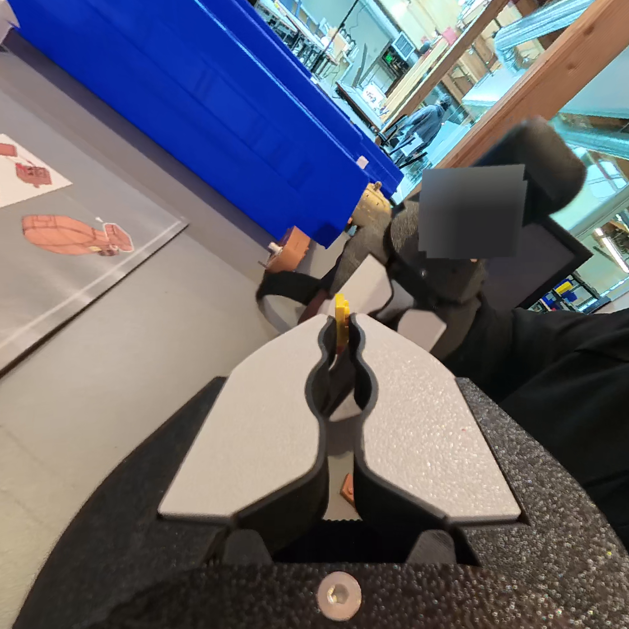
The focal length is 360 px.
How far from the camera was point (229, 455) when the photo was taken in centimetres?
7.2

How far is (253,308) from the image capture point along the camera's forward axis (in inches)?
10.33

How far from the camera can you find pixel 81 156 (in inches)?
9.81

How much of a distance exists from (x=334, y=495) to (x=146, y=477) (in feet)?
0.49

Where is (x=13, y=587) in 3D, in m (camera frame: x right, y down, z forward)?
(-0.082, 0.076, 0.100)

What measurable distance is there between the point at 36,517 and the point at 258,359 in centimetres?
8.7

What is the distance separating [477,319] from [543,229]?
0.69 metres

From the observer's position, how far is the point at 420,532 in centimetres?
6.1

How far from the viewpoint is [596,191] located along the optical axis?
155.28 inches

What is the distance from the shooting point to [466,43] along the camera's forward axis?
502.4cm

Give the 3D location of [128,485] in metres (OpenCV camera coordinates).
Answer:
(-0.034, 0.032, 0.067)

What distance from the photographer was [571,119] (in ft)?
14.84

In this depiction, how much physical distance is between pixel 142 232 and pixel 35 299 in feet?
0.29

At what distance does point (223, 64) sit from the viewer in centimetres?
28.4

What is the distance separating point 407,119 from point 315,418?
17.268 ft

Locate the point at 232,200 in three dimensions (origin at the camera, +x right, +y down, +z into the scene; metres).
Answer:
(-0.071, -0.099, 0.347)

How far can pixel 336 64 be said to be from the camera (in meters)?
5.32
